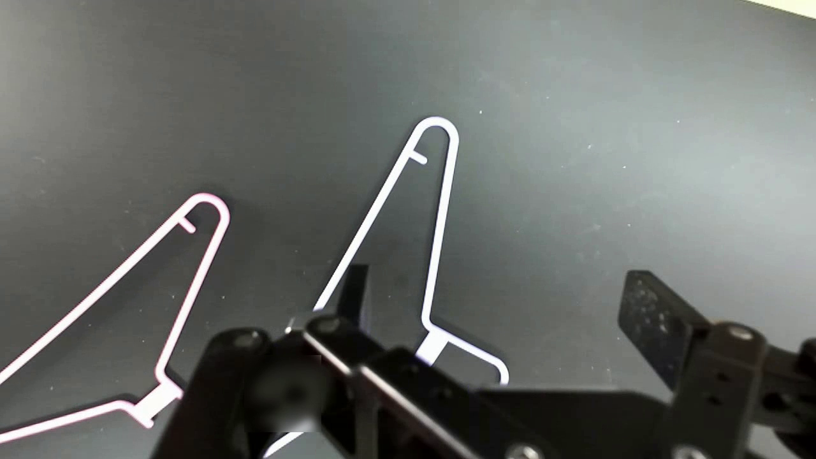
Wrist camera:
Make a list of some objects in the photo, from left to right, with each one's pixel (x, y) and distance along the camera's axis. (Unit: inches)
- pink plastic hanger: [167, 391]; 17.8 in
- white plastic hanger: [437, 338]; 17.7 in

